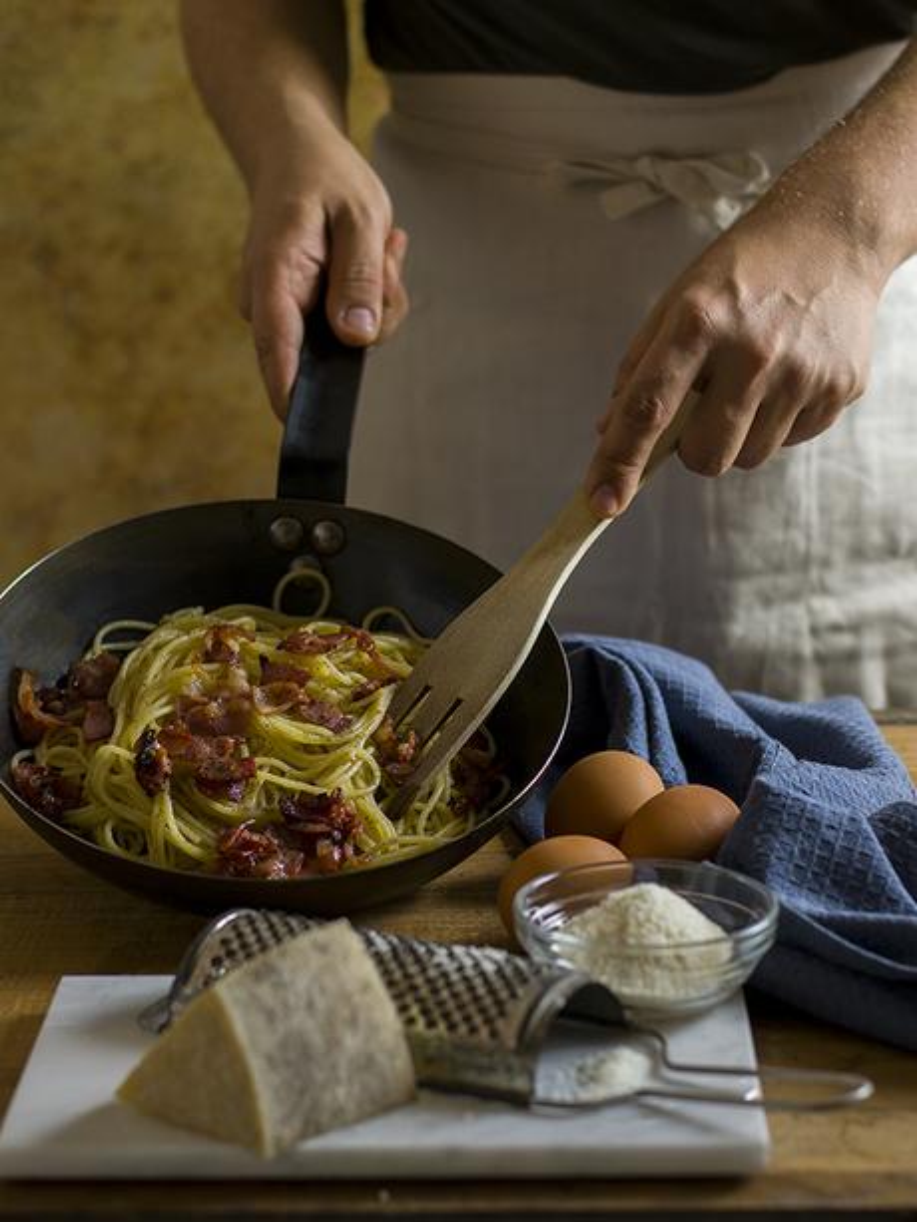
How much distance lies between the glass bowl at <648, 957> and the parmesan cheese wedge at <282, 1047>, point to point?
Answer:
17 cm
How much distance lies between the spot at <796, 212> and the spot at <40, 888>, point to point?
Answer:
51 cm
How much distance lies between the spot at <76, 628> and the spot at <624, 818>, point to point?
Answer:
31 cm
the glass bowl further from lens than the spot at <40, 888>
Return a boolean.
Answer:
false
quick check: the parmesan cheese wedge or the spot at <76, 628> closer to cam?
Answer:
the parmesan cheese wedge
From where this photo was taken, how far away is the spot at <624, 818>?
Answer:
148 cm
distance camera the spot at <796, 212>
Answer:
157 cm
